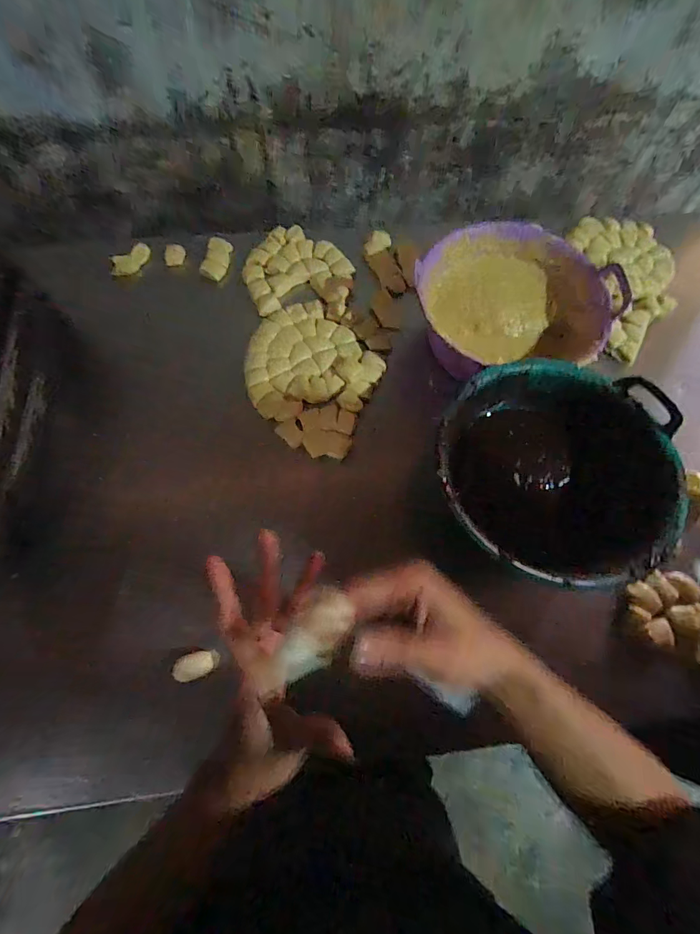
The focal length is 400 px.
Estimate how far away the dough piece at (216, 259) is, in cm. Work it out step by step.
Endpoints: (224, 238), (210, 280)
True span ≈ 8.1 cm
Span in pixels = sqrt((224 - 210)^2 + (280 - 238)^2) = 44 px
Depth = focal length * true span / span in pixels = 400 * 8.1 / 44 = 73.6 cm
